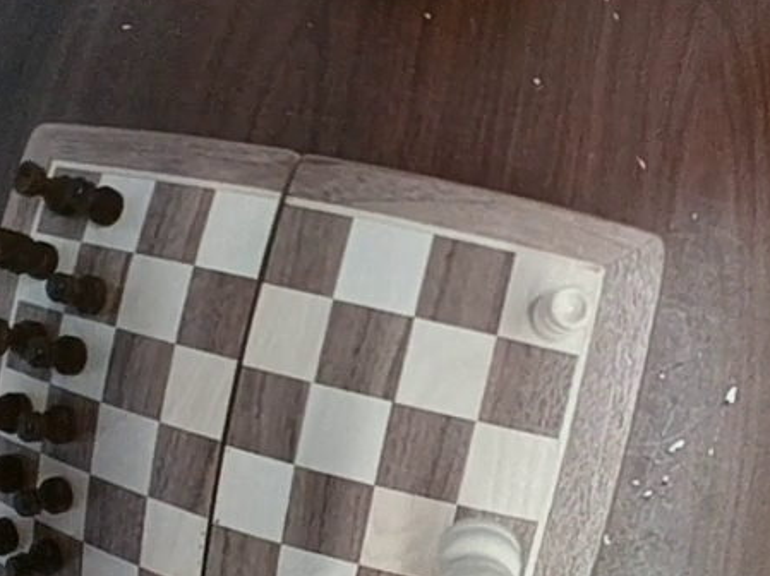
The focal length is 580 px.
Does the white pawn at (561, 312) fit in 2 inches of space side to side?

Yes

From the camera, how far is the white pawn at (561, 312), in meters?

The distance from the camera to the white pawn at (561, 312) is 0.202 meters.

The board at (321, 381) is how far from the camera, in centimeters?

The camera sees the board at (321, 381) at a depth of 20.0 centimeters.

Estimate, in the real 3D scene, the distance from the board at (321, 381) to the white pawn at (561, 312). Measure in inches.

The Euclidean distance from the board at (321, 381) to the white pawn at (561, 312) measures 3.5 inches.

